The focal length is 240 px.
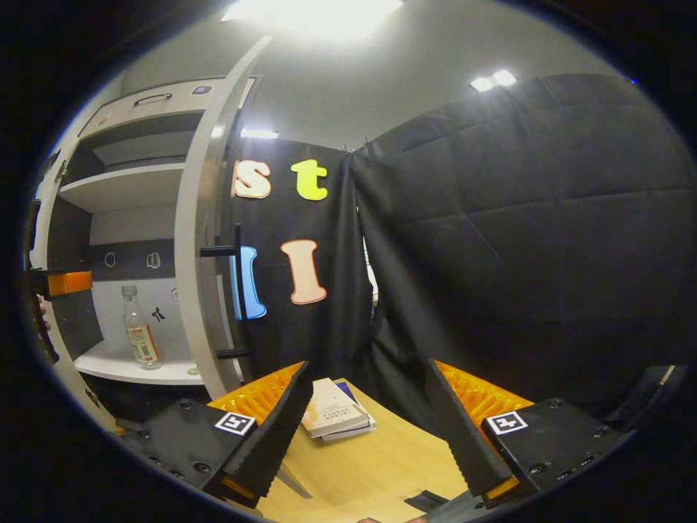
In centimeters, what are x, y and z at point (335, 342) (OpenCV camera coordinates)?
(-6.5, 42.6, 101.2)

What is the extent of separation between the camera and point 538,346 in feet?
1.57

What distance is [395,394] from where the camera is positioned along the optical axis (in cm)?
93.0

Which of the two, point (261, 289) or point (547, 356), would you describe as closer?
point (547, 356)

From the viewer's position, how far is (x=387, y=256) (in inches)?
39.94

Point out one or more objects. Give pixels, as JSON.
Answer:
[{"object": "wooden table", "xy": [375, 465]}, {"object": "black handle", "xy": [239, 281]}, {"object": "bottle", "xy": [137, 330]}]

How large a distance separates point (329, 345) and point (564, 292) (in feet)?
3.15

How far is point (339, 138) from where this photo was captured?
135.0cm

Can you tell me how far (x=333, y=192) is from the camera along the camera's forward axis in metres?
1.17

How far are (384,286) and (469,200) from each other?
56.9 cm

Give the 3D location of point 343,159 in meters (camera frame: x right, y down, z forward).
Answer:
(-0.043, -0.685, 1.245)

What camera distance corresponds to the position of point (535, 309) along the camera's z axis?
50.0cm

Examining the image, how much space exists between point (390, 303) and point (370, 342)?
277 mm

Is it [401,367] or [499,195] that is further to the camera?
[401,367]

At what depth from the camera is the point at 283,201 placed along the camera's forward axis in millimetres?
996

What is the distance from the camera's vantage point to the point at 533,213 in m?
0.50

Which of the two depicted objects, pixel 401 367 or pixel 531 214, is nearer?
pixel 531 214

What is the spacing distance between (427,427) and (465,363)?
458mm
